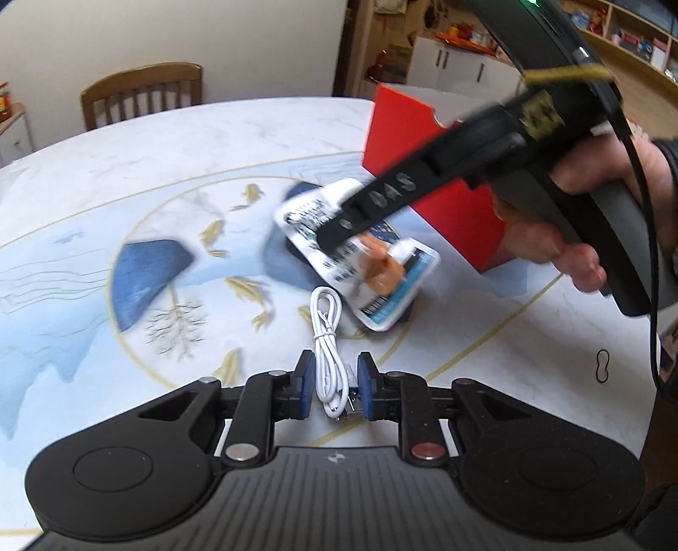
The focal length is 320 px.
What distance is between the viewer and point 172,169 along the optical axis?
321 millimetres

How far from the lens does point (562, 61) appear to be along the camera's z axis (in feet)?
0.240

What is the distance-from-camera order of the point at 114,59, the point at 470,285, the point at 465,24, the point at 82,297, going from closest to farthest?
1. the point at 82,297
2. the point at 470,285
3. the point at 114,59
4. the point at 465,24

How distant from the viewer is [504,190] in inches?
5.48

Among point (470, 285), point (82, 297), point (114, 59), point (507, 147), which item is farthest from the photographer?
point (114, 59)

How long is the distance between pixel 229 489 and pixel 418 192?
113 millimetres

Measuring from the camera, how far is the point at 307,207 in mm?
226

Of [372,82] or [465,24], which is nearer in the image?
[465,24]

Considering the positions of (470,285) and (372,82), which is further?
(372,82)

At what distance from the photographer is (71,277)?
0.639 ft

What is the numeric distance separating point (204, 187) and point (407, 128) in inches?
8.58

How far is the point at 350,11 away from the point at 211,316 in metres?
3.307

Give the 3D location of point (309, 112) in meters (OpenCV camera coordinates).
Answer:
(-0.046, -0.305, 0.513)

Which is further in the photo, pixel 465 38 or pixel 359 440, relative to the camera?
pixel 465 38

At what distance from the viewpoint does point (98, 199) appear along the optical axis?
0.269 m

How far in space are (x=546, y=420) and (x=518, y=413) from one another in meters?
0.011

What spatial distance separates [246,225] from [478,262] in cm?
20.9

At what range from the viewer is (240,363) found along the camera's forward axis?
17.8 centimetres

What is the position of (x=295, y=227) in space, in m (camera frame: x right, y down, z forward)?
(-0.029, -0.039, 0.221)

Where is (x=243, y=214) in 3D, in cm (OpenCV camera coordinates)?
(-8.4, -6.2, 27.6)

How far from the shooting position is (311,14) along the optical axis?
3.059 ft

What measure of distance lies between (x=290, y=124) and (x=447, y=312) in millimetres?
386

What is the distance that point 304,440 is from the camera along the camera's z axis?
0.151 meters
